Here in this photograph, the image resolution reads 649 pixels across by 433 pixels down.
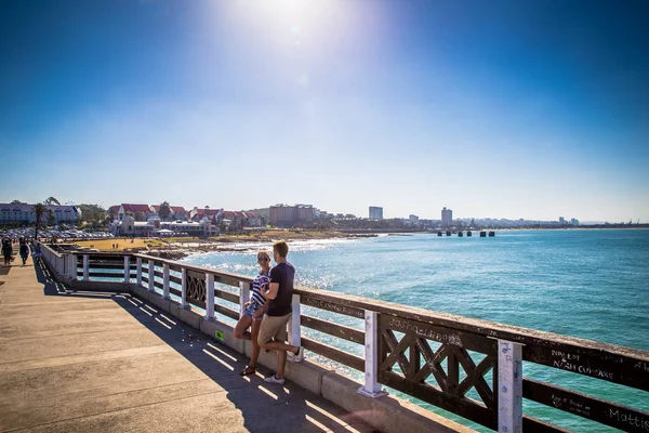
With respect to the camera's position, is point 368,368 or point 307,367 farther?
point 307,367

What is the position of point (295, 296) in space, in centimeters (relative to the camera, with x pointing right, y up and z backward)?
(-39, -109, -579)

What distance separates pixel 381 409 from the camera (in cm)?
434

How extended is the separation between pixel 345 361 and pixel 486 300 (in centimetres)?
2776

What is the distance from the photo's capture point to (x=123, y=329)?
889 centimetres

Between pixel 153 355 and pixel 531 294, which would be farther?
pixel 531 294

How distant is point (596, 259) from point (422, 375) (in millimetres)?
75370

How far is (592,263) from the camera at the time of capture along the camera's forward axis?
59031 mm

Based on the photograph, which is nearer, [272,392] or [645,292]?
[272,392]

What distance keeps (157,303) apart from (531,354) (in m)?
10.6

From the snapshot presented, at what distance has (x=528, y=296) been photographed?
3203 centimetres

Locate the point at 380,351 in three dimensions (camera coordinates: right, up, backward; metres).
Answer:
(0.59, -1.43, -4.49)

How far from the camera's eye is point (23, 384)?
18.5 feet

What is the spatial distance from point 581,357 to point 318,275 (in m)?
48.2

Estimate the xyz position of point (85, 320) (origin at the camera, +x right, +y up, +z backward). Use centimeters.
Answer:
(-546, -239, -964)

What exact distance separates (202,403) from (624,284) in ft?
144

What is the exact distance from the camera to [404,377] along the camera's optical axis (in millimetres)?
4238

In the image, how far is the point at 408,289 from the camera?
35.1 m

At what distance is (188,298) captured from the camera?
381 inches

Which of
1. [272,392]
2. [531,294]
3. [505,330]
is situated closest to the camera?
[505,330]

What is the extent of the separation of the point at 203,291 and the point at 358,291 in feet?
89.8

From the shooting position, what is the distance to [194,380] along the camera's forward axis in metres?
5.90

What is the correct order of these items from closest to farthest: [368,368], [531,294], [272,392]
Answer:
1. [368,368]
2. [272,392]
3. [531,294]
